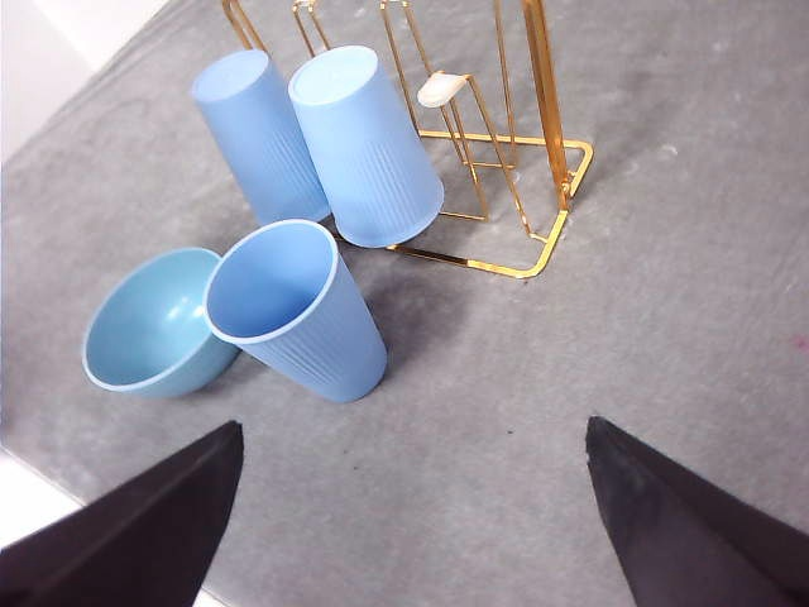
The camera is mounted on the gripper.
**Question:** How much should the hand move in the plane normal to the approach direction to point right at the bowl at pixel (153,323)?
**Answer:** left by 20 cm and down by 10 cm

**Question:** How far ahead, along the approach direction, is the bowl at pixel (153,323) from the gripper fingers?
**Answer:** 30 cm

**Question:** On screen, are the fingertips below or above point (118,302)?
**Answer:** below

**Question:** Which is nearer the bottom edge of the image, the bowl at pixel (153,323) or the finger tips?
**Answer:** the finger tips

